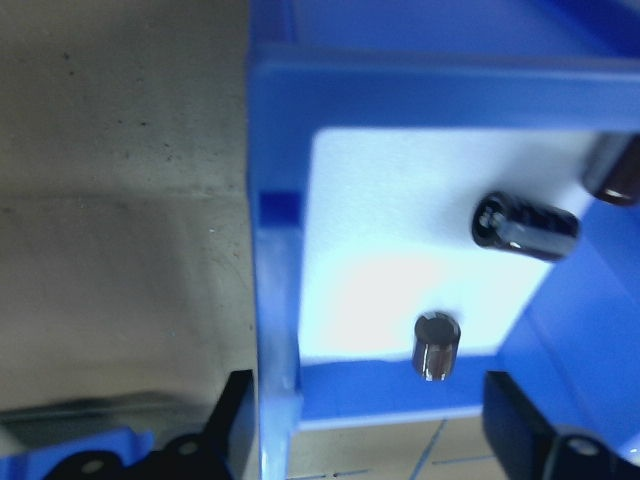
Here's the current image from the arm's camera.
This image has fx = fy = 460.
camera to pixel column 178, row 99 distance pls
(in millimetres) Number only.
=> 252
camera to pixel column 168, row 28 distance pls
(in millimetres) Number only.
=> 228
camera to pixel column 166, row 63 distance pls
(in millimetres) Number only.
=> 239
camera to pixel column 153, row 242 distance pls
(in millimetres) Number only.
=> 314
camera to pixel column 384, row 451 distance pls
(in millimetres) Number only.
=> 599
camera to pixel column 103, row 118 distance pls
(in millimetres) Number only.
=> 252
